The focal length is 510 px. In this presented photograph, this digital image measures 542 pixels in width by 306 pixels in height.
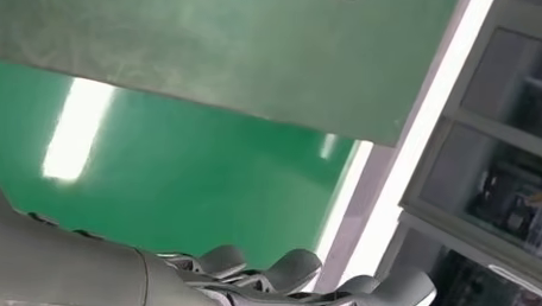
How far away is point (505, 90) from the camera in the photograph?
2.465 m

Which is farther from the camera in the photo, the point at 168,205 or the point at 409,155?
the point at 409,155

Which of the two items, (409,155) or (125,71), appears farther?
(409,155)

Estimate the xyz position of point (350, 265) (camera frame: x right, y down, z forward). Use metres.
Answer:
(0.403, 0.570, 2.576)

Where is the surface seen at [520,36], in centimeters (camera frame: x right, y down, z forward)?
(120.5, -56.7, 242.4)

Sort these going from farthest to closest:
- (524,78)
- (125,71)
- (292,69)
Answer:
1. (524,78)
2. (292,69)
3. (125,71)

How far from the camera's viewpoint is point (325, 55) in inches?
20.75

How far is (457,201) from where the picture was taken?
8.452ft

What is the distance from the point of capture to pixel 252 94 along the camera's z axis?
0.471m

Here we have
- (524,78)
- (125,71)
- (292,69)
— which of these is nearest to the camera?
(125,71)

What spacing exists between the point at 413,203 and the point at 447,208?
0.176 meters

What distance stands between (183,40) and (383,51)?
303 mm

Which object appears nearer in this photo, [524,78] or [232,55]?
[232,55]

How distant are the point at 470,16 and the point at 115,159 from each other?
2180 mm

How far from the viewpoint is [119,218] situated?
470 millimetres

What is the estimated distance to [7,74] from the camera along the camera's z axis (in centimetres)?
34.5

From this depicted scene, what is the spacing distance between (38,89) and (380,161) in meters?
2.131

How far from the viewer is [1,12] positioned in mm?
286

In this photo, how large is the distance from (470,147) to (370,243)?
0.702 metres

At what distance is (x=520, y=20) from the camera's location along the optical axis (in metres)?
2.375

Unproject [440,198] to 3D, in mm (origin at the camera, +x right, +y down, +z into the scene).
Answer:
(880, 237, 2615)

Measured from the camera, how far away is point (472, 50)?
247.2 centimetres

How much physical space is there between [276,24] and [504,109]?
2321 mm
